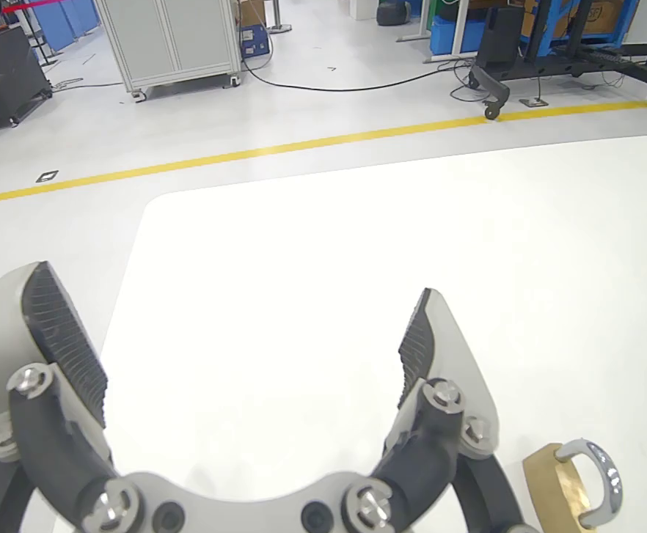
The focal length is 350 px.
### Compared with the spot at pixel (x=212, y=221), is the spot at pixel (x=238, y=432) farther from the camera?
No

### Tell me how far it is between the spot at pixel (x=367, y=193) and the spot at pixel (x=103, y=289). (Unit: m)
1.326 m

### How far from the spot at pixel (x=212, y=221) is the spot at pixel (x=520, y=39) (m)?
2.856 m

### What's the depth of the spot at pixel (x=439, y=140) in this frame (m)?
1.995 m

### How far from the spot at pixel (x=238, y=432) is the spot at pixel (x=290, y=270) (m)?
0.157 m

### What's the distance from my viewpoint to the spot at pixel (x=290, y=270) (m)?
0.339 m

